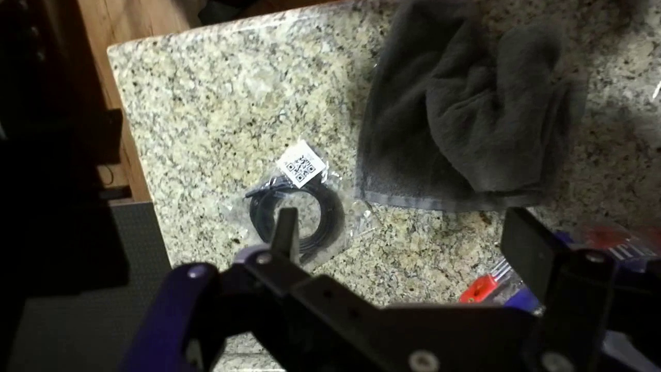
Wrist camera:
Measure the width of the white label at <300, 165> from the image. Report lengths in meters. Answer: 0.053 meters or so.
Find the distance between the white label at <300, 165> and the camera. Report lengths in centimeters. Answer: 53.8 centimeters.
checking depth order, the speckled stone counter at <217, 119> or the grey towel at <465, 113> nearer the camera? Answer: The grey towel is closer.
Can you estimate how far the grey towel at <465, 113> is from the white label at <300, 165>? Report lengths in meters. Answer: roughly 0.231 meters
